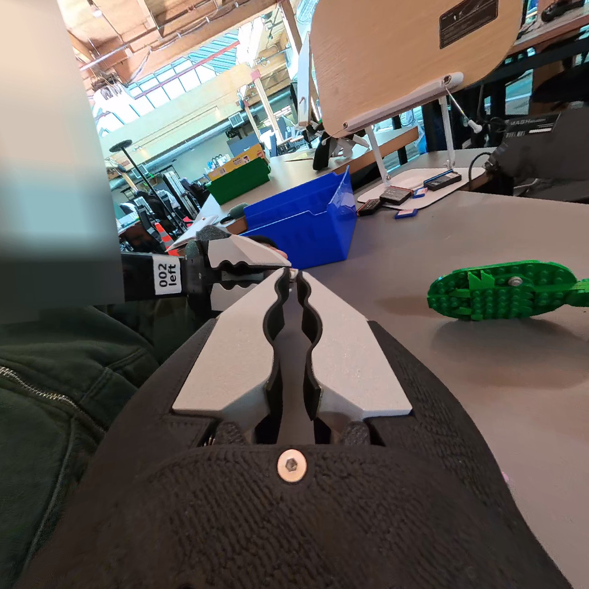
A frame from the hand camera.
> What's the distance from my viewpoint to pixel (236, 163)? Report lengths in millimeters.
approximately 1078 millimeters
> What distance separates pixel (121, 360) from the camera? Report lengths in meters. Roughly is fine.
approximately 0.28 meters
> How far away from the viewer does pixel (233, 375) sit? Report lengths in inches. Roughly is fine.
approximately 3 inches
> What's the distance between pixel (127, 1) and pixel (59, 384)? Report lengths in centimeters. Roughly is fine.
approximately 624 centimeters
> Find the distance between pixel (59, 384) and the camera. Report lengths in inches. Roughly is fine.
approximately 8 inches
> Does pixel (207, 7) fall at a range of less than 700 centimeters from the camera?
yes
